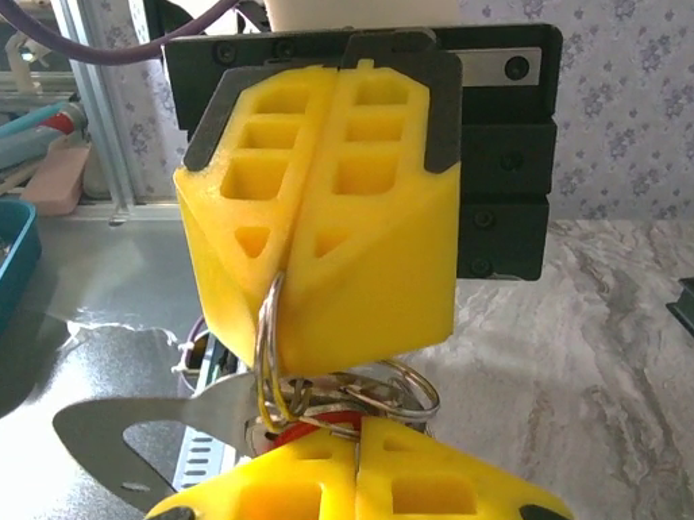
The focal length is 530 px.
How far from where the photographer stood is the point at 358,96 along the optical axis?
106mm

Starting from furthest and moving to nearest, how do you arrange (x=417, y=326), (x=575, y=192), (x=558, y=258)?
(x=575, y=192)
(x=558, y=258)
(x=417, y=326)

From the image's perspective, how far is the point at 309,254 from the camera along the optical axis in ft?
0.257

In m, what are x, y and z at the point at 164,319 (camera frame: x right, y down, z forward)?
(-0.208, 0.067, 0.602)

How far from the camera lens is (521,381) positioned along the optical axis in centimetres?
54.2

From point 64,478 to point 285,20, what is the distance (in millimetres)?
462

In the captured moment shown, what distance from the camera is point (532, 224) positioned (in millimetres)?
141

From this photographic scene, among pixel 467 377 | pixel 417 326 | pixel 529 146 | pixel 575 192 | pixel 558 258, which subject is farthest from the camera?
pixel 575 192

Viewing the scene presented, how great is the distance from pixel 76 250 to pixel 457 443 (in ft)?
1.757

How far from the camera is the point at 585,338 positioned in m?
0.587

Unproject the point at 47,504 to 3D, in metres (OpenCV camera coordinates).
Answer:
(-0.248, 0.203, 0.439)

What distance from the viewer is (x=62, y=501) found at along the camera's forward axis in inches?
17.33

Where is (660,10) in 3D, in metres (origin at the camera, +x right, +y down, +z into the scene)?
(0.391, -0.311, 0.641)

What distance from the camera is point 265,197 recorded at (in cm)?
9.5

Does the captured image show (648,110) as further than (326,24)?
Yes

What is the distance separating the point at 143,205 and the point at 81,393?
0.335 meters

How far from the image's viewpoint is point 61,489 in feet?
1.470

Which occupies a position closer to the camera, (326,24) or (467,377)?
(326,24)

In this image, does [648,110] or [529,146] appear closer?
[529,146]

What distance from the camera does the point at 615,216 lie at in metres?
0.839

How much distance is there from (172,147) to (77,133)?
0.293m

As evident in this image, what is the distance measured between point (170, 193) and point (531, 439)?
59.8 centimetres

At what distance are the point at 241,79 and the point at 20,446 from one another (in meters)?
0.500
